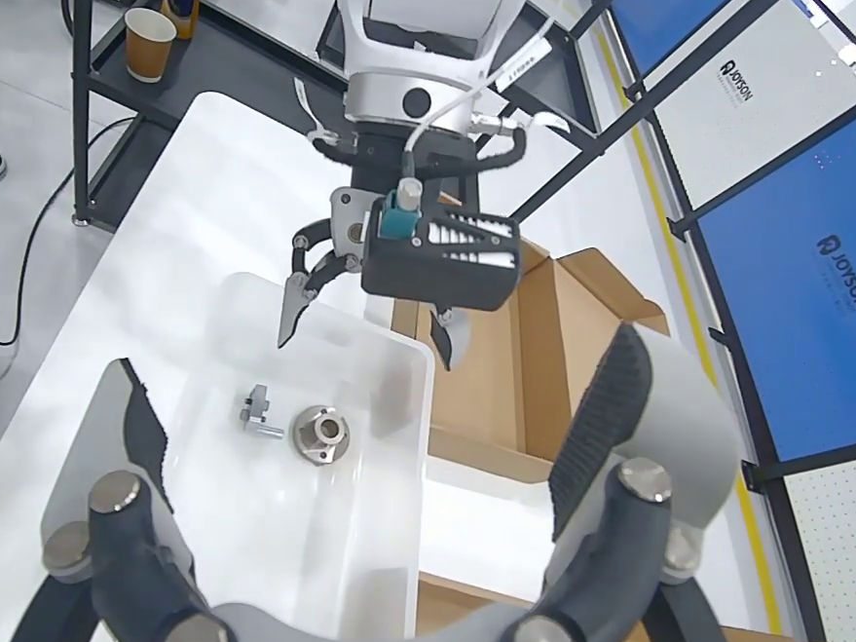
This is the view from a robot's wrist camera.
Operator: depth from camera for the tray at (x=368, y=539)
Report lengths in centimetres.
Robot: About 39.7 cm.
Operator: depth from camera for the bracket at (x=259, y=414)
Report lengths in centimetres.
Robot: About 40.3 cm.
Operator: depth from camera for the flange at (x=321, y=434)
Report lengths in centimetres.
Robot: About 41.5 cm.
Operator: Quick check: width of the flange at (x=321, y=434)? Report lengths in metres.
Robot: 0.049 m, roughly.
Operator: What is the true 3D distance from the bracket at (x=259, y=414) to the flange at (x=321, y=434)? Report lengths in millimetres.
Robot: That's roughly 56 mm.
